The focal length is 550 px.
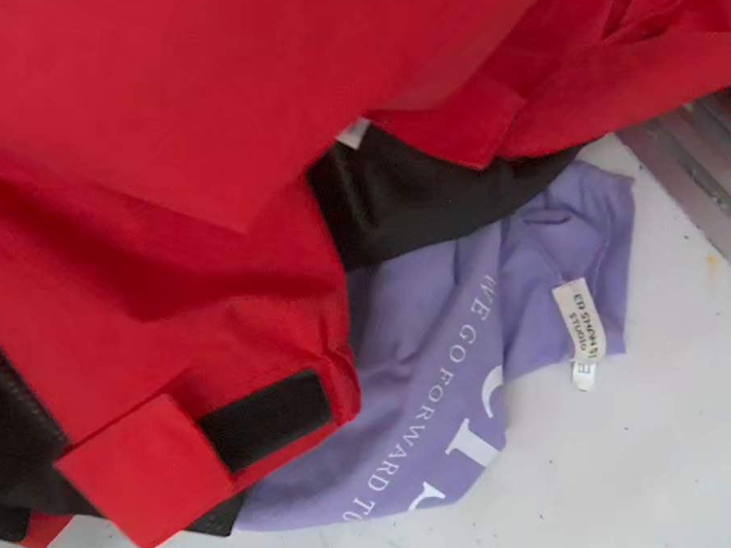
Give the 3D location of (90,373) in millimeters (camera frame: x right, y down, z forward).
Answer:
(-86, 31, 179)

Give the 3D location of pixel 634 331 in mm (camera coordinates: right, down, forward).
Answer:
(125, 25, 240)

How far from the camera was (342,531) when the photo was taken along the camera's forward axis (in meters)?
0.25

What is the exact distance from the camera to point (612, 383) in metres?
0.23

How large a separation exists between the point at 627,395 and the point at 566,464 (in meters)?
0.04

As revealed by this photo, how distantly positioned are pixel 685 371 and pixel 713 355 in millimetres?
14

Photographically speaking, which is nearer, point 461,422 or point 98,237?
point 98,237

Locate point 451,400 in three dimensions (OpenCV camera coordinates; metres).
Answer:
(0.037, 0.051, 0.226)

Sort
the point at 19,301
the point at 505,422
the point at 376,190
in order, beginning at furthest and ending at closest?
the point at 505,422, the point at 376,190, the point at 19,301

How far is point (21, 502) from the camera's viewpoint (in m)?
0.19

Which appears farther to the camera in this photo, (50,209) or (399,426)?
(399,426)

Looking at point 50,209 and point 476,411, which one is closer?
point 50,209

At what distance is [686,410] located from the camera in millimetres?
219

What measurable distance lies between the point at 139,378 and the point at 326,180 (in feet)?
0.31

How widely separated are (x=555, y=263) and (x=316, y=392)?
0.12m

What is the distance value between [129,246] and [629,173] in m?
0.22

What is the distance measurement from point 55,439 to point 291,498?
4.14 inches

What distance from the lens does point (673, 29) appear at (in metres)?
0.26

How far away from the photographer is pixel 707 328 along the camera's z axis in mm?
229

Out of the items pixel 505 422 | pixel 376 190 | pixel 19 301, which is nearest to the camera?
pixel 19 301

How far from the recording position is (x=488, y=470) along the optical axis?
0.24 m

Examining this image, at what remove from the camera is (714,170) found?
0.897ft

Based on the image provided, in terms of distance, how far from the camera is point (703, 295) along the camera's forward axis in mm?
235
